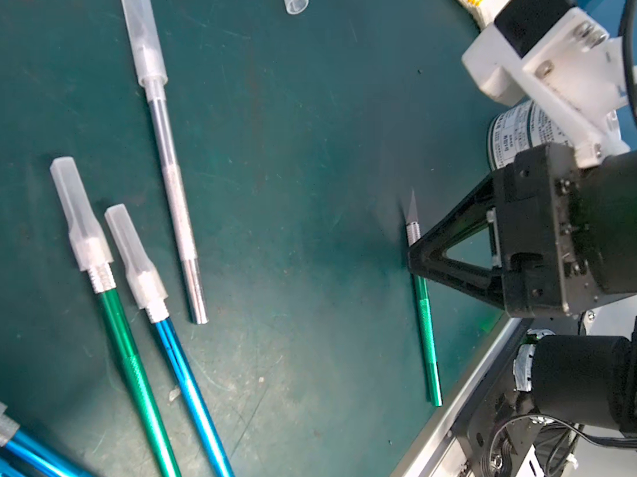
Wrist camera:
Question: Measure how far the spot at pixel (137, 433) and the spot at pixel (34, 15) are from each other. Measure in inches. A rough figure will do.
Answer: ~6 inches

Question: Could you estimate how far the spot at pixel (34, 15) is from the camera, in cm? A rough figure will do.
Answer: ~15 centimeters

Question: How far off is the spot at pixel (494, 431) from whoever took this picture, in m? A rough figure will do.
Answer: ~0.28 meters

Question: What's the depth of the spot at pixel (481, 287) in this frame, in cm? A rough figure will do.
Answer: ~23 centimeters

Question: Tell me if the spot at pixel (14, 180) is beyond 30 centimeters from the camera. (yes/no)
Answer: No

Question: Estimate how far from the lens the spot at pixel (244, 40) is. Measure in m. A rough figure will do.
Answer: ~0.21 meters

